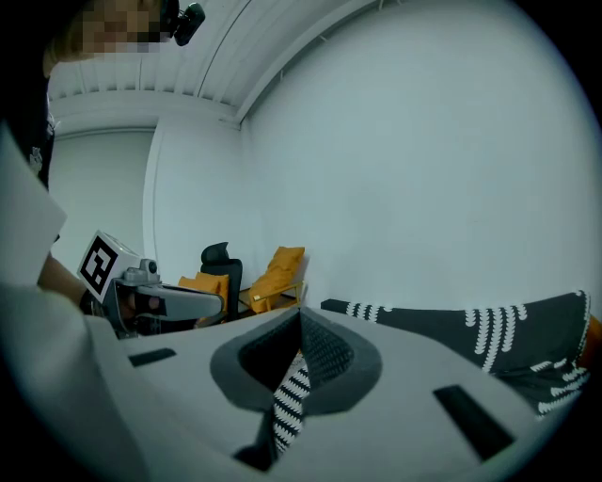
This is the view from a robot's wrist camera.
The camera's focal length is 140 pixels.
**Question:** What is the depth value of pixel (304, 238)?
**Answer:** 96.0 centimetres

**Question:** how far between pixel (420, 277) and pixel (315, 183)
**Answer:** 75.2 centimetres

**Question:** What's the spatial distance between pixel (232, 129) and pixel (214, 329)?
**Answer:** 202.7 centimetres

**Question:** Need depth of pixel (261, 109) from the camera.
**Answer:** 121.8 centimetres

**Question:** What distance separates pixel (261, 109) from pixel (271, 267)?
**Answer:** 166.1 centimetres

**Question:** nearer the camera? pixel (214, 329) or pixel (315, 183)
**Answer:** pixel (214, 329)

